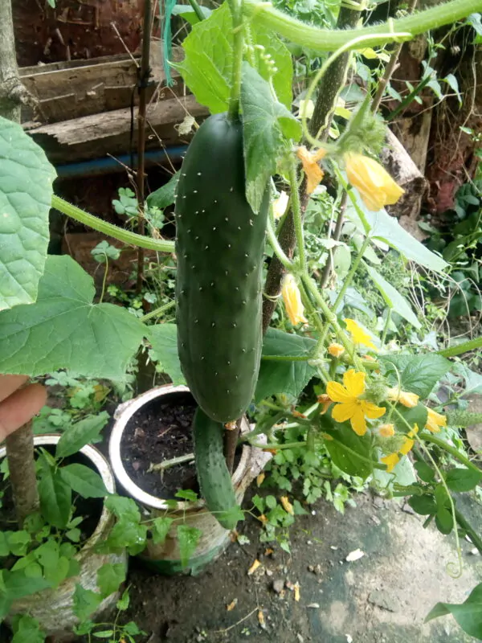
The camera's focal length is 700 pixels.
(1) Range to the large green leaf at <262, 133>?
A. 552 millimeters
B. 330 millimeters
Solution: A
